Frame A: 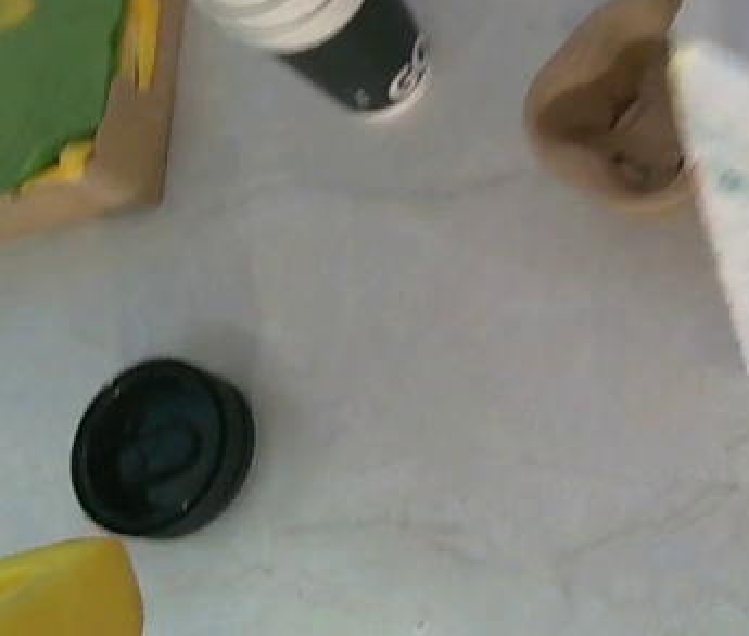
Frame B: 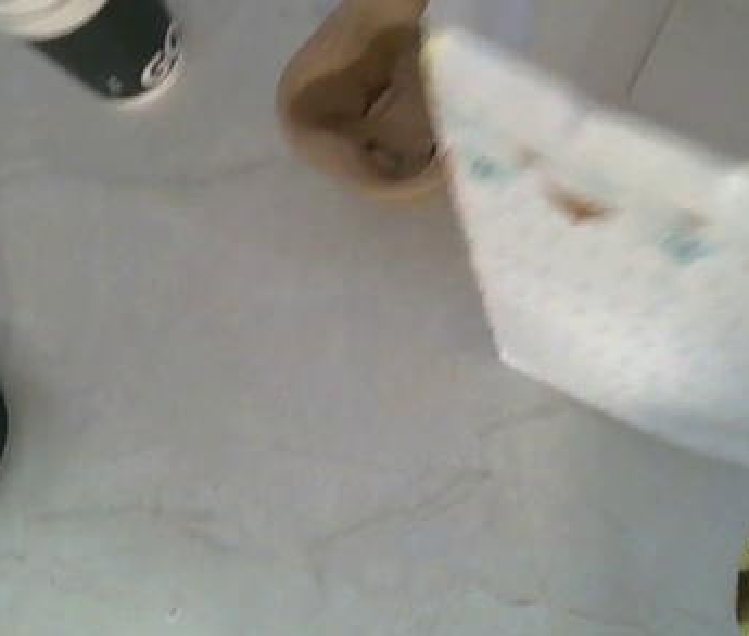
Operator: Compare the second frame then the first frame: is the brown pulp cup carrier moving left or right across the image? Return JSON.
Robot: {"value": "right"}
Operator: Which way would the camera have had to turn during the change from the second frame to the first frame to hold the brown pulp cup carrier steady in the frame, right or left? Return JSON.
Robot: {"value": "right"}
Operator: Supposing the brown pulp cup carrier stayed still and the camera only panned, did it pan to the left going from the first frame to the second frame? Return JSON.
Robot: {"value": "no"}
